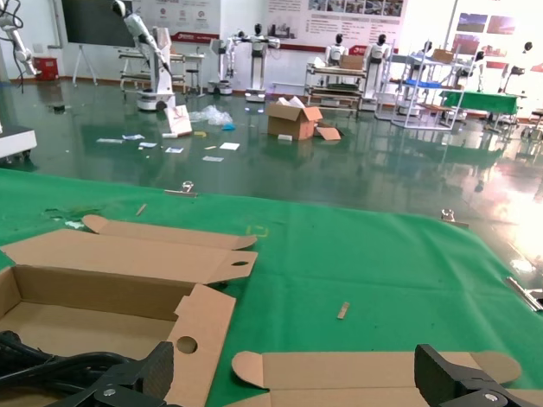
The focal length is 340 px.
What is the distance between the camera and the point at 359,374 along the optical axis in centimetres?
34.9

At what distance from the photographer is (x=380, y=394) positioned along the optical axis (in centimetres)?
32.7

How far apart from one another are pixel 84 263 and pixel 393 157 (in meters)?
3.650

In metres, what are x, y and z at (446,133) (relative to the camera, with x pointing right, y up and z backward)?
(2.413, 0.966, -4.630)

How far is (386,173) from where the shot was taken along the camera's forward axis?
3.233 meters

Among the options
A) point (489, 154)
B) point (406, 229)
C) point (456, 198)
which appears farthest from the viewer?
point (489, 154)

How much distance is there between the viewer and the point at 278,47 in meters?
5.319

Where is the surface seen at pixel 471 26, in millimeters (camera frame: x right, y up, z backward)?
(2896, 2566, -4849)

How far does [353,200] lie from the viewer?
2.651 m

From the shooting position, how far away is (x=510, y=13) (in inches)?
185.11

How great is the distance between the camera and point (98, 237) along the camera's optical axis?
525 millimetres

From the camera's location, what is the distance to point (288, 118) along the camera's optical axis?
12.878ft

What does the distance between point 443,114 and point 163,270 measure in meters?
5.585

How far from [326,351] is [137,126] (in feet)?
13.431

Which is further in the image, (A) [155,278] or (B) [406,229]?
(B) [406,229]

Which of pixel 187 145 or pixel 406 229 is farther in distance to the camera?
pixel 187 145

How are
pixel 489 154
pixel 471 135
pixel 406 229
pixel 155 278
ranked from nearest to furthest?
pixel 155 278 < pixel 406 229 < pixel 489 154 < pixel 471 135

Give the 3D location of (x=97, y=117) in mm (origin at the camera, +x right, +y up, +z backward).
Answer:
(-2155, 1070, -4188)

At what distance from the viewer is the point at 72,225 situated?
58.9 cm

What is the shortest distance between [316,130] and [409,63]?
177.3 cm

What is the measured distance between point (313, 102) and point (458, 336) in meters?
5.409

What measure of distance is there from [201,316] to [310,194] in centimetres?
242.2
